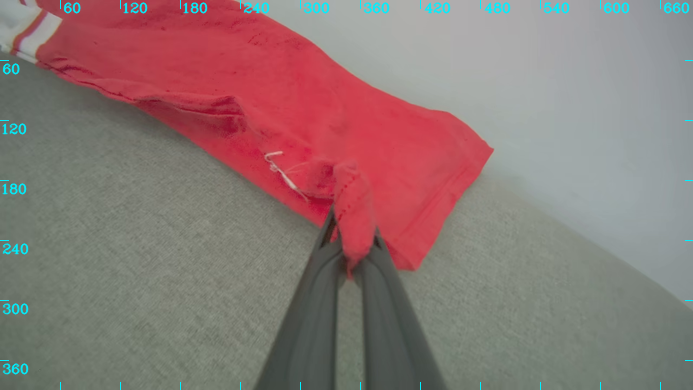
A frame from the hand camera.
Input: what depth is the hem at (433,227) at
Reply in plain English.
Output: The camera is 20.5 cm from the hem at (433,227).
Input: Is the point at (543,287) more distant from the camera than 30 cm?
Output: no
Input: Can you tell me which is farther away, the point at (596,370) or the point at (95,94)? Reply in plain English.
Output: Looks like the point at (95,94).
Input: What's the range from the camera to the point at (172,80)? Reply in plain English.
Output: 21.7 cm.
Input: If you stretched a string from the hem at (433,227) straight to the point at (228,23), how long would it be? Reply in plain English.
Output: I'd say 27.9 cm.
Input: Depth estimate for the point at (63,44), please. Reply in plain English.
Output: Looks like 20.9 cm.
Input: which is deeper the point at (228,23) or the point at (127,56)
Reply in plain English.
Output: The point at (228,23) is further.
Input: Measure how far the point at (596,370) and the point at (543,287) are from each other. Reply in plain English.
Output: I'd say 6.4 cm.
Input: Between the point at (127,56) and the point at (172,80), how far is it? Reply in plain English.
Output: Close to 5.1 cm.
